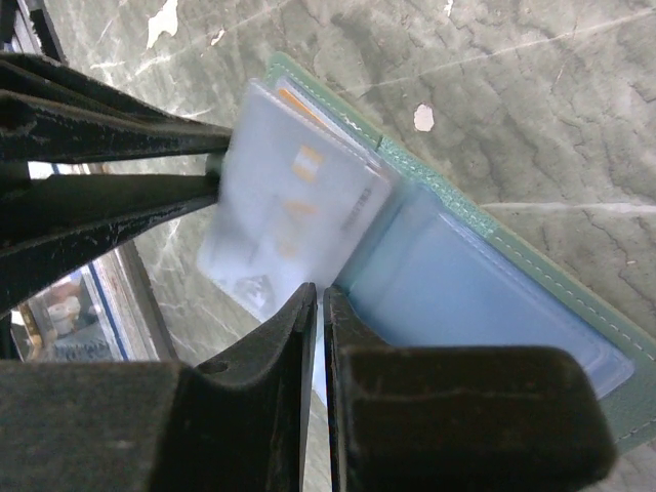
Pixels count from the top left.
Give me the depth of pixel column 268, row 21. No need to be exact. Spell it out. one hundred forty-nine millimetres
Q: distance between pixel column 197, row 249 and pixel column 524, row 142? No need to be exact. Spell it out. one hundred seventy-three millimetres
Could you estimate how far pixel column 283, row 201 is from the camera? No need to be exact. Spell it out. one hundred fifty-one millimetres
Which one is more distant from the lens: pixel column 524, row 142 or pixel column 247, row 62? pixel column 247, row 62
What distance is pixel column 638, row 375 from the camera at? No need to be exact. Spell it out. ninety-six millimetres
